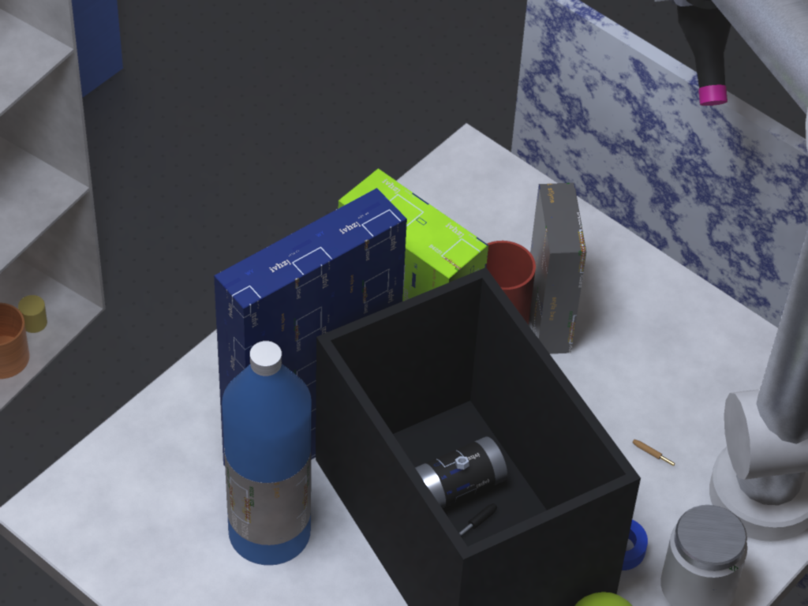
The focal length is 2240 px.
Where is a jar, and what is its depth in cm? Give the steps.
Location: (705, 558)
Edges: (668, 549), (742, 567)
Span in pixels = √((742 − 668)² + (567 − 549)²) = 76 px
Real span ≈ 7.7 cm
Depth = focal length × real span ÷ span in pixels = 2240 × 7.7 ÷ 76 = 226.9 cm
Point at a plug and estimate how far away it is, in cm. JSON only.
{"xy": [652, 451], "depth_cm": 246.2}
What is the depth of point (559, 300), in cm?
247.4
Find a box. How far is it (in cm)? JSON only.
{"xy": [557, 266], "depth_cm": 242.7}
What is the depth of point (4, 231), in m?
3.233
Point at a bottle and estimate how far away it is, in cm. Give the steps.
Location: (468, 479)
Edges: (454, 451), (473, 494)
Span in pixels = √((473 − 454)² + (494 − 451)²) = 47 px
Real span ≈ 5.0 cm
Depth = focal length × real span ÷ span in pixels = 2240 × 5.0 ÷ 47 = 238.3 cm
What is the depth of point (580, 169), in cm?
287.3
